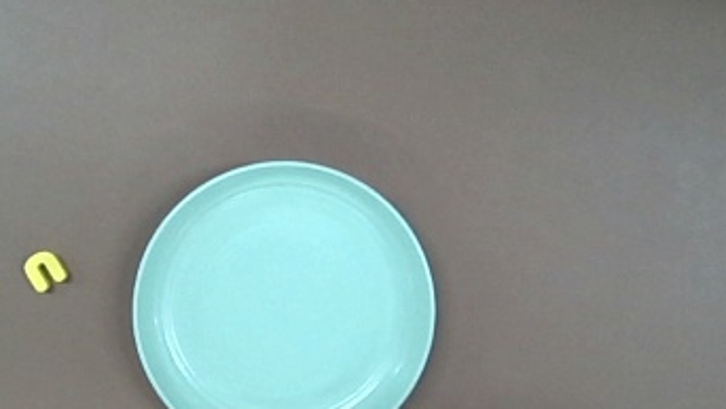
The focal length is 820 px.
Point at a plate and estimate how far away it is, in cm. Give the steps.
Pixel: (282, 289)
Edges: (134, 310), (434, 310)
Span in pixels = 434 - 134 = 300 px
Actual span ~ 19.9 cm
Distance = focal length * actual span / span in pixels = 820 * 19.9 / 300 = 54.4 cm
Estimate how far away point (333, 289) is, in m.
0.558
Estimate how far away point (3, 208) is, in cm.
55.2
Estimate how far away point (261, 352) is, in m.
0.563
